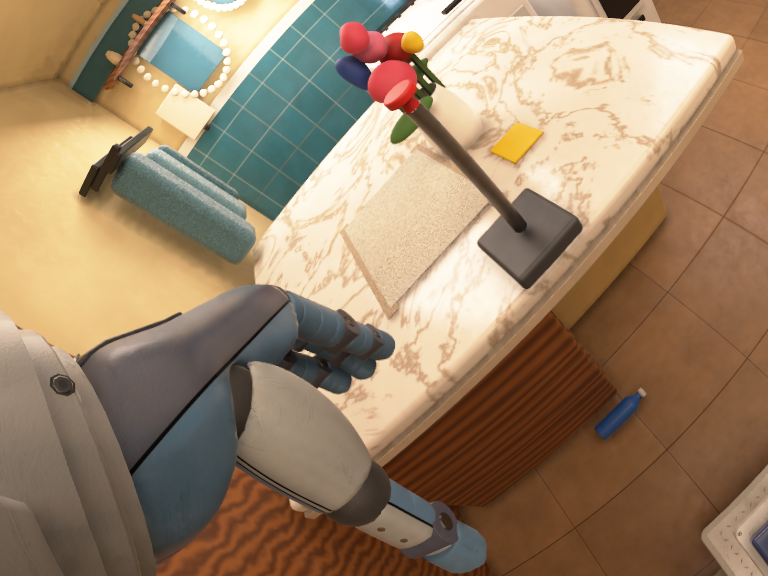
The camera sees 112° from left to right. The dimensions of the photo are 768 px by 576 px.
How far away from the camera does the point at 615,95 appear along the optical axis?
27.89 inches

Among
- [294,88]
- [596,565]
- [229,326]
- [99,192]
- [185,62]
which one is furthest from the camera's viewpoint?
[294,88]

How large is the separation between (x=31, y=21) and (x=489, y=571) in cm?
326.2

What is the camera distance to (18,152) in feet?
3.580

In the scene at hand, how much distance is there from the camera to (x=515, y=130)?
89.1 centimetres

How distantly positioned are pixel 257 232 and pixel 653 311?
233.4 centimetres

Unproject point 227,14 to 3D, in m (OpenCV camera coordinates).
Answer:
(-1.067, -1.865, 2.093)

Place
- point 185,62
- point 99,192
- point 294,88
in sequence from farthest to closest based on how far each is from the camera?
point 294,88 > point 185,62 > point 99,192

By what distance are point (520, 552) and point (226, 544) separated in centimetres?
107.3

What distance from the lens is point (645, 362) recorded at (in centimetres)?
120.5

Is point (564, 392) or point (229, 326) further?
point (564, 392)

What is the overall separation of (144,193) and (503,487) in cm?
185.7

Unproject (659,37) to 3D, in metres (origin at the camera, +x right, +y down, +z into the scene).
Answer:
(0.679, -0.618, 0.665)

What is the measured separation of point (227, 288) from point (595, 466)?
1690 millimetres

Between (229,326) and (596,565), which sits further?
(596,565)

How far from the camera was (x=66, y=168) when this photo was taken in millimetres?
1324

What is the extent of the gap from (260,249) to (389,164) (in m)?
0.848

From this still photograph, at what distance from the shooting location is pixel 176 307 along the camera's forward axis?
1322mm

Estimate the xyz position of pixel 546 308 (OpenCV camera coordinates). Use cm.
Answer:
(30.5, 3.8, 69.6)

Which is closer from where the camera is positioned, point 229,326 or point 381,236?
point 229,326

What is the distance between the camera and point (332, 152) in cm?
176.1

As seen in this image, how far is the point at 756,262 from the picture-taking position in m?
0.994

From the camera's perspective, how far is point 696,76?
0.558 m
